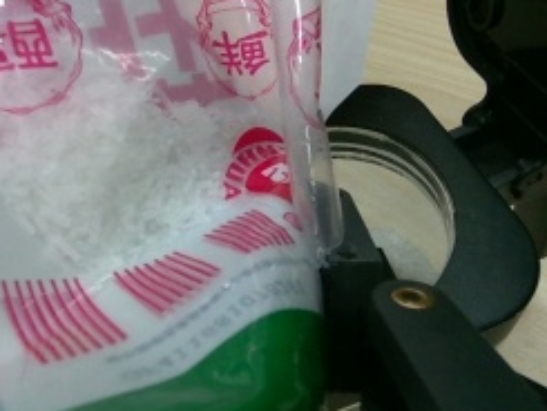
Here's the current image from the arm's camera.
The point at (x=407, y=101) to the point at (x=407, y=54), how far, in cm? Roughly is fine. 15 centimetres
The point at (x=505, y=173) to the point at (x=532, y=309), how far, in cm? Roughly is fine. 8 centimetres
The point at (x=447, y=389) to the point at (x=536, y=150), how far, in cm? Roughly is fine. 8 centimetres
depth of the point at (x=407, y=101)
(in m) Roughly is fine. 0.12 metres
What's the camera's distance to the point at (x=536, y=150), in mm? 108 millimetres
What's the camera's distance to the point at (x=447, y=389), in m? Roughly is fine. 0.05 metres
